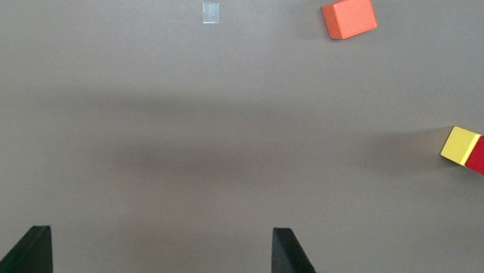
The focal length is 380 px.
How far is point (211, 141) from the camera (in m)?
0.57
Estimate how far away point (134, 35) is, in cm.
54.5
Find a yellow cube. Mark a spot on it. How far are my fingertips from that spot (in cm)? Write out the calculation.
Where the fingertips would meet: at (163, 236), depth ≈ 16.4 cm
Yellow cube: at (459, 145), depth ≈ 53.8 cm
Ahead = object depth − fingertip depth = 53.8 − 16.4 = 37.4 cm
Right of the fingertips ≈ 40.6 cm
Down from the fingertips ≈ 1.2 cm
Total distance = √(ahead² + right² + down²) = √(37.4² + 40.6² + 1.2²) = 55.2 cm
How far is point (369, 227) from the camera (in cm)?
58.4
